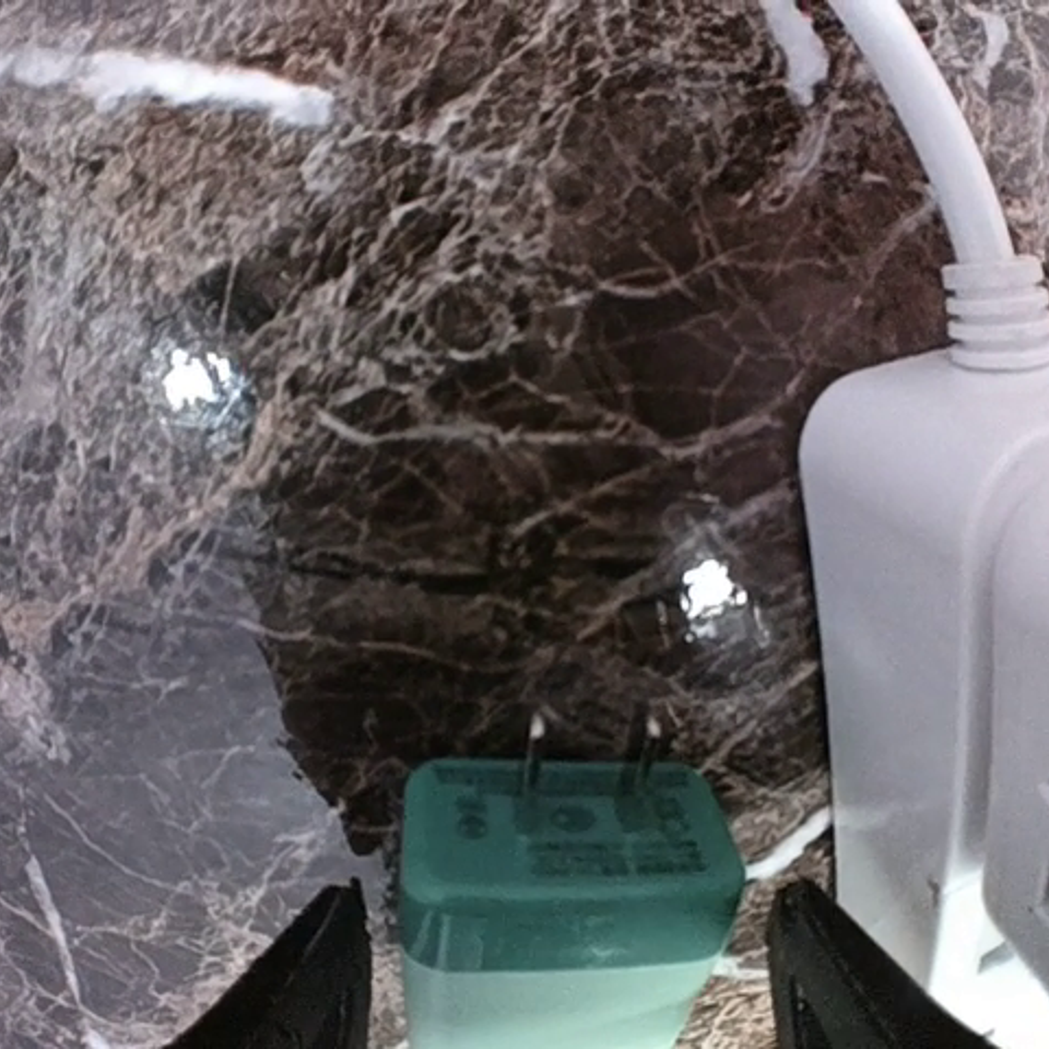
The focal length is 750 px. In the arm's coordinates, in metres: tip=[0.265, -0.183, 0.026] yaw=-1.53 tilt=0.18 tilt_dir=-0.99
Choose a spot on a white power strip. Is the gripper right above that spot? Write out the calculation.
White power strip: pixel (1047, 547)
Where the gripper would land: (579, 924)
Error right in the picture ≈ 0.035 m
Error up in the picture ≈ 0.062 m
Picture right, in the arm's axes = (cos(yaw), sin(yaw)) = (cos(-1.53), sin(-1.53)) = (0.041, -0.999)
Picture up, in the arm's axes = (-sin(yaw), cos(yaw)) = (0.999, 0.041)
Move = error right × picture right + error up × picture up = 0.035 × (0.041, -0.999) + 0.062 × (0.999, 0.041) = (0.063, -0.032) m
New position = tip + move = (0.265, -0.183) + (0.063, -0.032) = (0.328, -0.215) m
Length of the move = √(0.063² + (-0.032)²) = 0.071 m
Lined up (within 0.02 m)? 0.071 ≥ 0.02, so no
